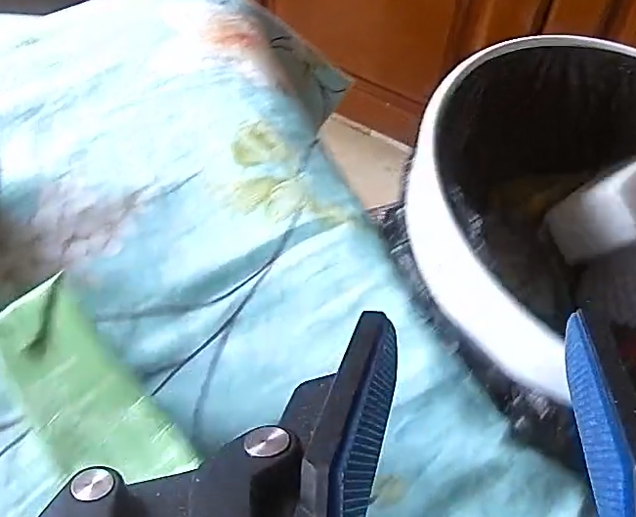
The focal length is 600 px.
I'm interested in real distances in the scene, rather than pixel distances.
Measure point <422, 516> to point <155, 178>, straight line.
0.165 meters
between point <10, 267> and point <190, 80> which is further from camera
point <190, 80>
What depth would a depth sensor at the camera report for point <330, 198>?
0.243 meters
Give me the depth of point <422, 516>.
0.172 meters
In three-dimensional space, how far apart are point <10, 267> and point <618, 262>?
0.288 meters
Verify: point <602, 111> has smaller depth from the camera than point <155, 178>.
no
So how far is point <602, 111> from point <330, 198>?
0.165 meters
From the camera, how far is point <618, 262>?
0.286 meters
